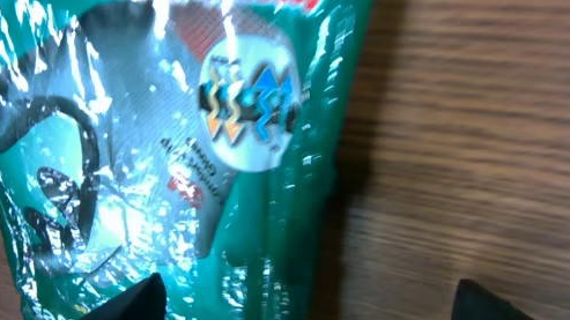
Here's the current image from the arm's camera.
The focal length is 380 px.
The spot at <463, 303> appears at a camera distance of 9cm.
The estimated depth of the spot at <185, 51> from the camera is 9cm.
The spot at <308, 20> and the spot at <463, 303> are 7cm apart.
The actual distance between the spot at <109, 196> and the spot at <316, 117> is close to 7cm.
